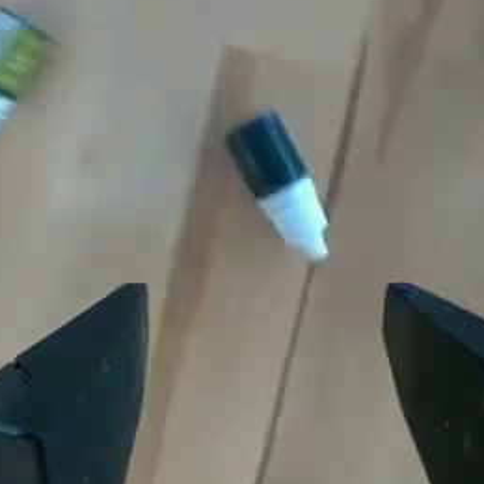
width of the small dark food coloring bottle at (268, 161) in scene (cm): 1.7
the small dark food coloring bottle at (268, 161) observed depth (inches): 7.2
